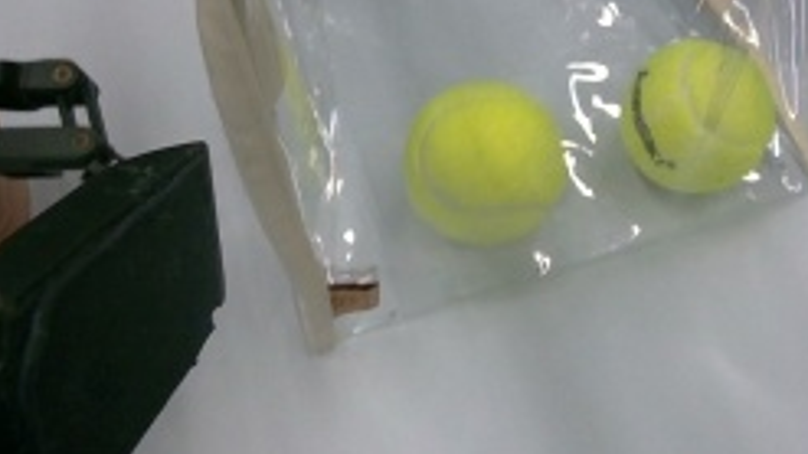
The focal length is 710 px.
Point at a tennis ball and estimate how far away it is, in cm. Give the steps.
Position in the image: (482, 151)
Endpoints: (407, 163), (564, 163)
Size in pixels = 564 - 407 = 157 px
Actual size ~ 6.6 cm
Distance = focal length * actual size / size in pixels = 710 * 6.6 / 157 = 29.8 cm
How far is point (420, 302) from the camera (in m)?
0.299
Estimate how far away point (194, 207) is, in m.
0.080
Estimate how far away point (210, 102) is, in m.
0.339
